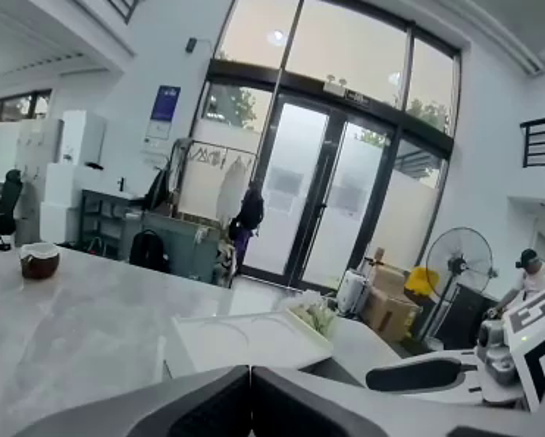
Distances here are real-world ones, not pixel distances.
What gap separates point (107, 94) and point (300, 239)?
3242 mm

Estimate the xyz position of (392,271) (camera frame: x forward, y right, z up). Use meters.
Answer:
(2.574, 1.519, -0.616)

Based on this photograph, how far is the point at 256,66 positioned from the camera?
107.13 inches

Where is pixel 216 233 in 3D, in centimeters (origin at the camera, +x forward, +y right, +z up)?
(220.0, -56.4, -14.1)

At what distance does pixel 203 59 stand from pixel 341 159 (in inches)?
85.36

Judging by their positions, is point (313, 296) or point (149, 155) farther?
point (149, 155)

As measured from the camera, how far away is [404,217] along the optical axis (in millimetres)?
2962

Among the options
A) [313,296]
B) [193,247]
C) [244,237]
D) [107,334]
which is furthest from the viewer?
[244,237]

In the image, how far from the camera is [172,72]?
2436 millimetres

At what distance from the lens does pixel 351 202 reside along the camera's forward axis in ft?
9.583

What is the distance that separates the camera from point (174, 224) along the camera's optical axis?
215.1 centimetres

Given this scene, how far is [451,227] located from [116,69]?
4.866 metres

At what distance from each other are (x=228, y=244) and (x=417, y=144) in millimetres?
2947

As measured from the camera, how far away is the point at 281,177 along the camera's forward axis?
112.81 inches

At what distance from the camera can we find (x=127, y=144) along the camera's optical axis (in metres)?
2.451

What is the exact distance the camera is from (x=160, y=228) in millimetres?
2140

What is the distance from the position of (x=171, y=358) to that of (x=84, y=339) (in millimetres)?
160

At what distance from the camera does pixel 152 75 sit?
2422mm

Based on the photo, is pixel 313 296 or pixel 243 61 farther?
pixel 243 61

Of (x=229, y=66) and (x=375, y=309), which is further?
(x=229, y=66)

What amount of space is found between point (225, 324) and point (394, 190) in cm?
319.9

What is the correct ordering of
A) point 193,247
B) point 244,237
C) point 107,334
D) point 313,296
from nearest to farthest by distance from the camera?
point 107,334 → point 313,296 → point 193,247 → point 244,237

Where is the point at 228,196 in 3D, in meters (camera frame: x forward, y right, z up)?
(2.522, -0.499, 0.259)
